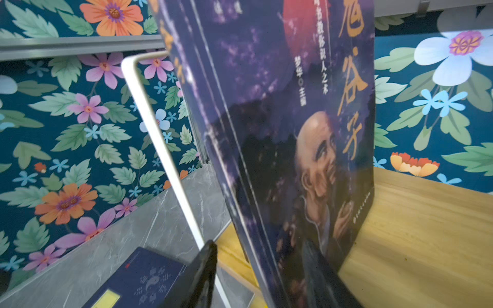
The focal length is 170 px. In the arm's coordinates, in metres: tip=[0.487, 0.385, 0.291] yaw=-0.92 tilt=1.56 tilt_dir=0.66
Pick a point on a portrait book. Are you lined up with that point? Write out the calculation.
Portrait book: pixel (293, 133)
Where the gripper would land if it went straight down: (255, 247)
Offset right in the picture ≈ 0.023 m
Offset up in the picture ≈ 0.022 m
Picture right, in the arm's axes = (cos(yaw), sin(yaw)) = (cos(-0.92), sin(-0.92)) = (0.606, -0.796)
Picture up, in the arm's axes = (-sin(yaw), cos(yaw)) = (0.796, 0.606)
Move = offset right * picture right + offset up * picture up = 0.023 * (0.606, -0.796) + 0.022 * (0.796, 0.606) = (0.031, -0.005) m
Goal = tip + move = (0.487, 0.385) + (0.031, -0.005) = (0.518, 0.380) m
Length of the move = sqrt(0.031^2 + (-0.005)^2) = 0.031 m
Lined up (within 0.02 m)? 0.031 >= 0.02, so no
